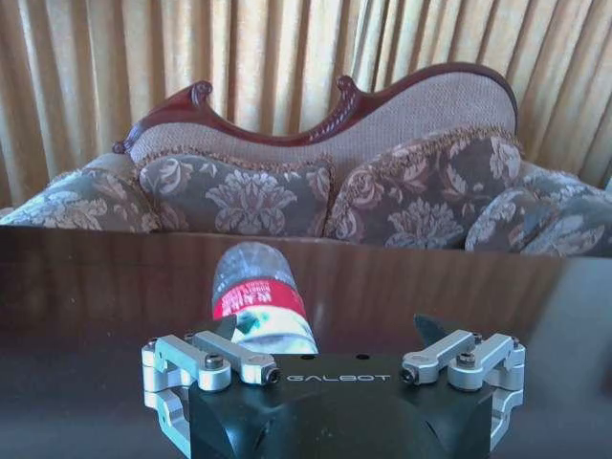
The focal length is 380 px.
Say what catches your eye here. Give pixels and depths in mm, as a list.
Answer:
- bottle (255, 297): 249 mm
- table (97, 278): 344 mm

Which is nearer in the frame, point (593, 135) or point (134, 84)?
point (134, 84)

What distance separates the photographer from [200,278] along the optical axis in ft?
1.188

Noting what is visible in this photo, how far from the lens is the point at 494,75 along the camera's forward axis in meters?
1.566

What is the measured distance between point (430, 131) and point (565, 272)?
3.847 feet

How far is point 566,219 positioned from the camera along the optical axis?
1.083 metres

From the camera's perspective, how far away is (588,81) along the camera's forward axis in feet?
7.194

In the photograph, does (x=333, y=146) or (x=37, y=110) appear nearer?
(x=333, y=146)

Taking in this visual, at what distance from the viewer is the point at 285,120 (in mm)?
2064

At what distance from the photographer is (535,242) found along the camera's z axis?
1.132m

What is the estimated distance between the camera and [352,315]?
1.111 feet

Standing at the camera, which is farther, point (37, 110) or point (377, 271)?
point (37, 110)

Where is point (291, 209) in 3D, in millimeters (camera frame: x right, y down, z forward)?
(-58, -89, 1375)

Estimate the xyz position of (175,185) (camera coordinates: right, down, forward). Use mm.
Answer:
(-445, -167, 1272)

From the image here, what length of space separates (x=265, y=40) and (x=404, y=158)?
1010mm

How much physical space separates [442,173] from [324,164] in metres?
0.440

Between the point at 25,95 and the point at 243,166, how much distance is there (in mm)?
1340

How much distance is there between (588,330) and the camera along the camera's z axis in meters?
0.355
